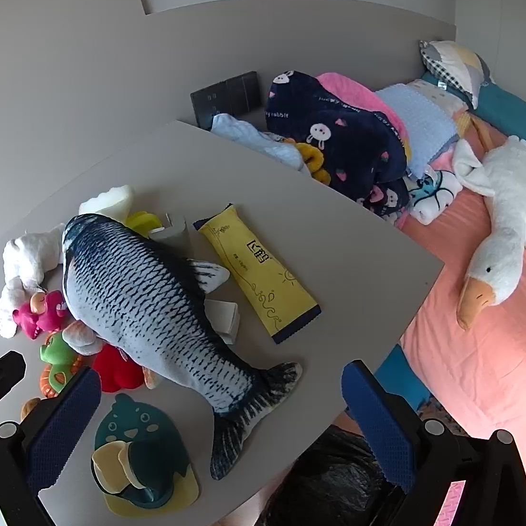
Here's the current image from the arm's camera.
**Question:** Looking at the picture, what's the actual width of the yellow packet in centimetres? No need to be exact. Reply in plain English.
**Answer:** The physical width of the yellow packet comes out to 4 cm.

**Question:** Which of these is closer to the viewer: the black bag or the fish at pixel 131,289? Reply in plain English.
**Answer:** In the depth comparison of the black bag and the fish at pixel 131,289, the closer one is the fish.

